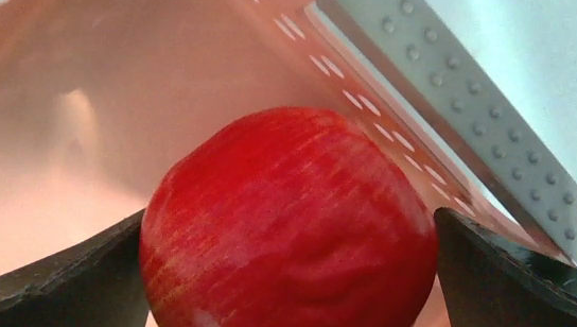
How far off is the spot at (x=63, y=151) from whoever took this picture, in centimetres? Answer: Around 15.5 cm.
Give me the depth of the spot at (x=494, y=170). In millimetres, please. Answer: Around 85 mm.
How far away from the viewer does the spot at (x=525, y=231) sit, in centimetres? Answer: Around 10.1 cm.
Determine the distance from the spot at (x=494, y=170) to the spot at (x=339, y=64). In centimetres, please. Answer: Around 4.6 cm.
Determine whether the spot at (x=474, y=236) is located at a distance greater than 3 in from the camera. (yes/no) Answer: Yes.
